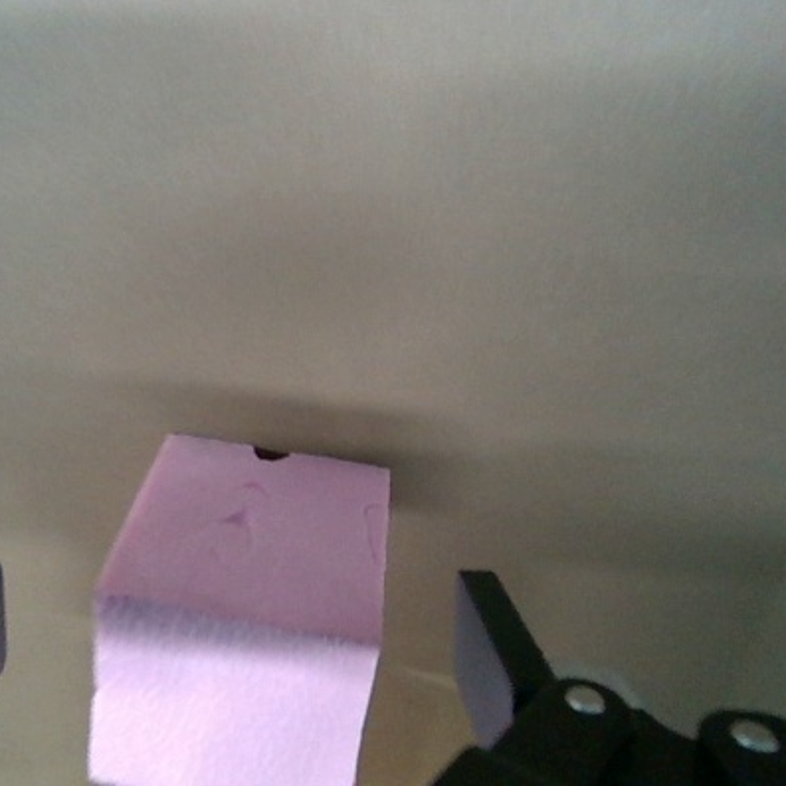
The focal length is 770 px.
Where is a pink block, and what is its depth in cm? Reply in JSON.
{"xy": [244, 608], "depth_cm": 15.4}
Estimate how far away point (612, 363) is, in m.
0.181
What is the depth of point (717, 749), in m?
0.095
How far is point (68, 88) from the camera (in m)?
0.173
